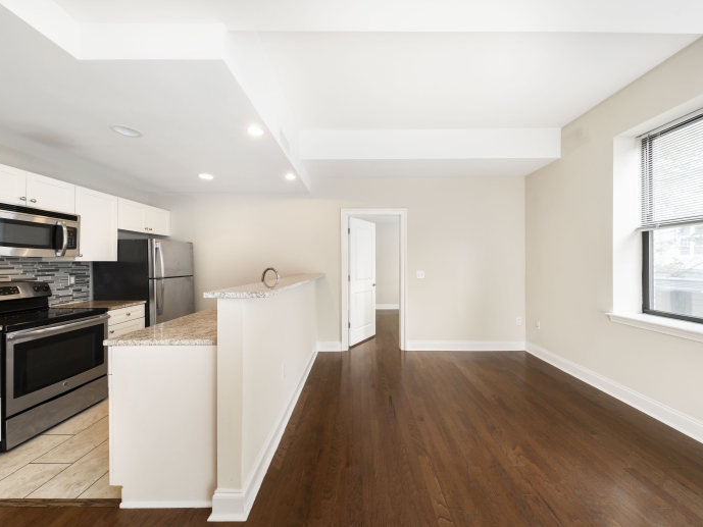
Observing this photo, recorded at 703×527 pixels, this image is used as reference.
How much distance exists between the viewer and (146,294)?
3.41m

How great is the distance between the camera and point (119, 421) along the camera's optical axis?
1584 millimetres

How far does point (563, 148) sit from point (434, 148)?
1.47 meters

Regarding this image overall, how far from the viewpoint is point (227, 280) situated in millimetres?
4322

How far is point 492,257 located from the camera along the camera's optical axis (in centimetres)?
421

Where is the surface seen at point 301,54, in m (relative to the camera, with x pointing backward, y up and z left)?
(-2.14, 1.49, 0.35)

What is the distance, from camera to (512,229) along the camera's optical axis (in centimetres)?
420

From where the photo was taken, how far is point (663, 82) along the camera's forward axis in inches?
88.7

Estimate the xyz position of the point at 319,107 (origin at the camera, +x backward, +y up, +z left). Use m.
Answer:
(-2.90, 1.51, 0.30)

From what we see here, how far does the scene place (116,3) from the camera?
4.75 ft

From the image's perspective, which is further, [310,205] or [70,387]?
[310,205]

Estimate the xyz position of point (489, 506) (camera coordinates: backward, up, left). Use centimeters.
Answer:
(-154, -126, -72)

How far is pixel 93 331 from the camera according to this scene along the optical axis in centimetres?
267

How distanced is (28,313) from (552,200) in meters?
5.37

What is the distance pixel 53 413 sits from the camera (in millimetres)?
2333

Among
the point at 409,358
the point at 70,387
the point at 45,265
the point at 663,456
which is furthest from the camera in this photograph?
the point at 409,358

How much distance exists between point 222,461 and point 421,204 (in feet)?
12.0

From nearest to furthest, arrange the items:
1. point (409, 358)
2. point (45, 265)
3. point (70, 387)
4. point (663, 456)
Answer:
point (663, 456) < point (70, 387) < point (45, 265) < point (409, 358)

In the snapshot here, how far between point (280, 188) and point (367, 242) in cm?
169

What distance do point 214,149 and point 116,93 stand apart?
2.77 ft

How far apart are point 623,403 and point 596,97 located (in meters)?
2.78

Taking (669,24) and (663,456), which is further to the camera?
(663,456)

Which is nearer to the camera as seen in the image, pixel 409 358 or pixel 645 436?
pixel 645 436
